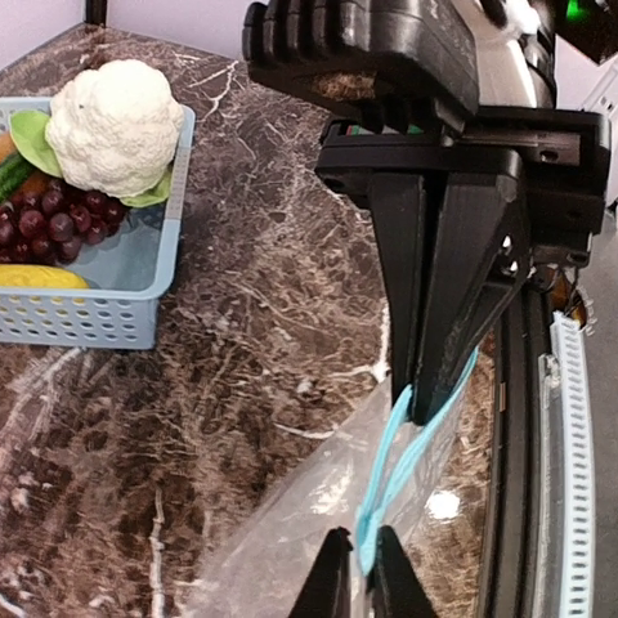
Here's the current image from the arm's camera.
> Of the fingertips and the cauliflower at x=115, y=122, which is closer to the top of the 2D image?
The cauliflower at x=115, y=122 is closer to the top edge than the fingertips.
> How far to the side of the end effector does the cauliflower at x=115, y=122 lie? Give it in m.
0.165 m to the left, roughly.
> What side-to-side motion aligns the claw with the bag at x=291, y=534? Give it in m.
It comes to 0.042 m to the left.
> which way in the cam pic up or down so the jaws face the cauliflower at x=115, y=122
The answer is up.
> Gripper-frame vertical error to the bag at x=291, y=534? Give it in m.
You'd move 0.158 m down.
